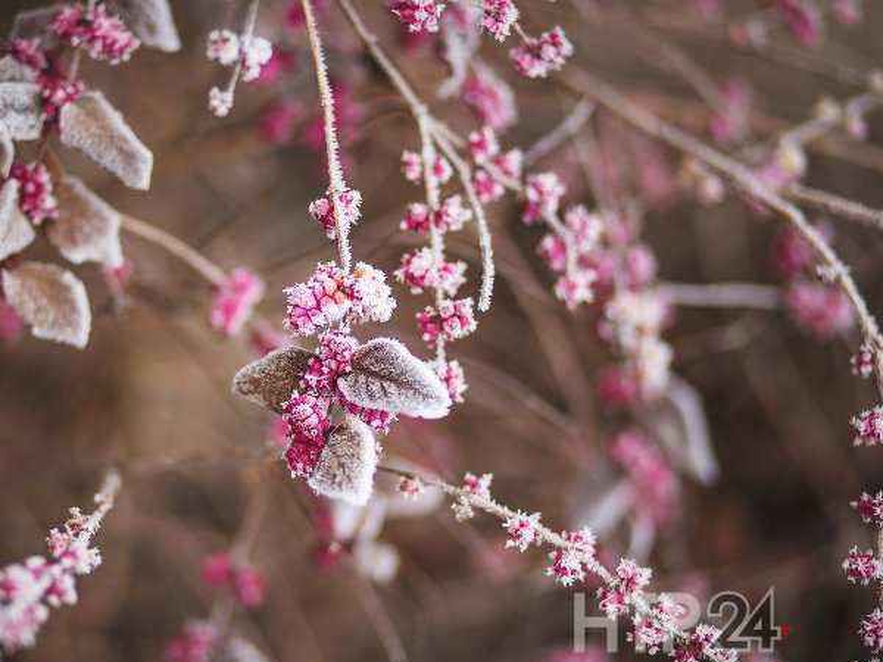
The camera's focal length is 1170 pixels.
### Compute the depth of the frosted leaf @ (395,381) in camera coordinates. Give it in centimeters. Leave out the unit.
27.6

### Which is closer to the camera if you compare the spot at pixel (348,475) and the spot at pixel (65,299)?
spot at pixel (348,475)

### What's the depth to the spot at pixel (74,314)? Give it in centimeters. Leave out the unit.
31.8

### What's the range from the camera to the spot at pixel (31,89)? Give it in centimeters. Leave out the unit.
30.6

